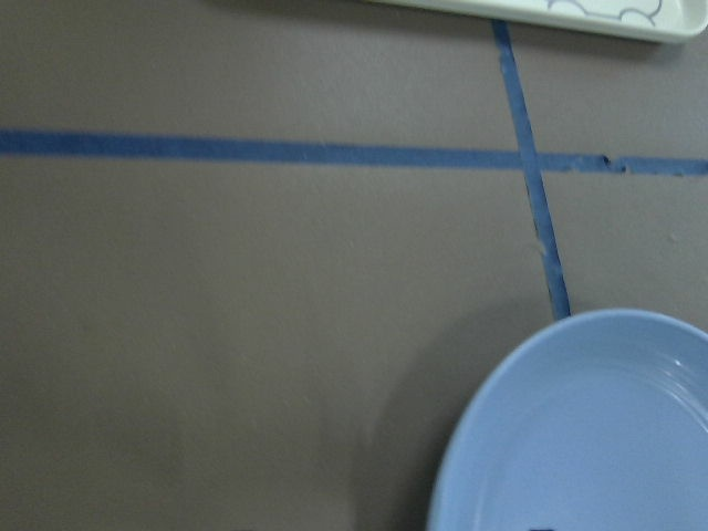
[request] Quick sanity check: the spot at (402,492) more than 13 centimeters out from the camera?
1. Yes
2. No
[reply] 1
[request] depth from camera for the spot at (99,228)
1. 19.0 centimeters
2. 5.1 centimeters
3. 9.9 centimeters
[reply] 1
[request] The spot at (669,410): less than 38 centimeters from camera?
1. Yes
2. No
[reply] 1
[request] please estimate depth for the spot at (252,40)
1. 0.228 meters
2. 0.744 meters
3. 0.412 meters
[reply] 1
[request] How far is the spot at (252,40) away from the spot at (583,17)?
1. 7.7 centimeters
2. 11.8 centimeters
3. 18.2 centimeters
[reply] 3
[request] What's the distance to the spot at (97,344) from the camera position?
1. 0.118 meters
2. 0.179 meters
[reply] 2
